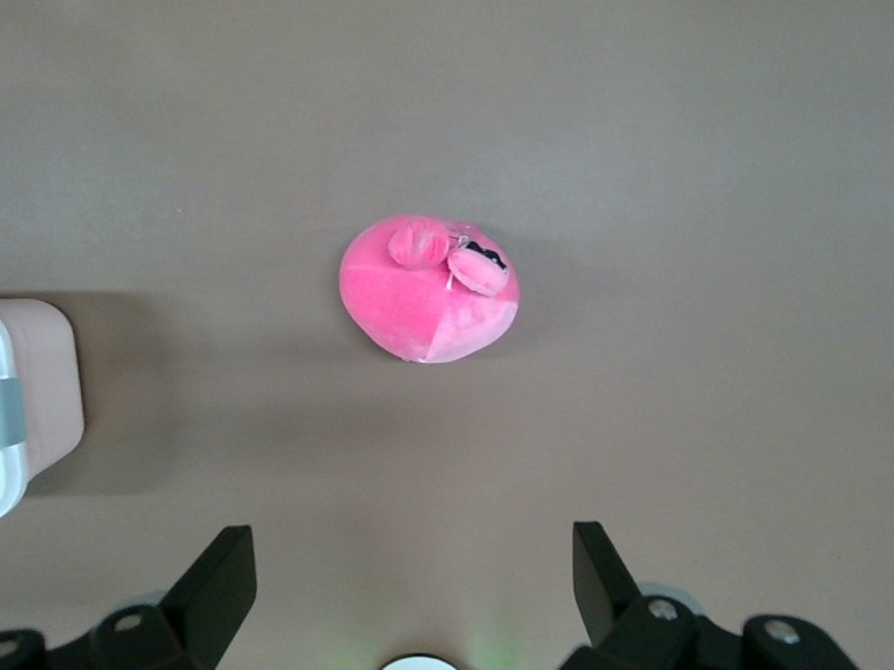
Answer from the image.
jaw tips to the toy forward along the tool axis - 339 mm
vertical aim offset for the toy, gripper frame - Up: 60 mm
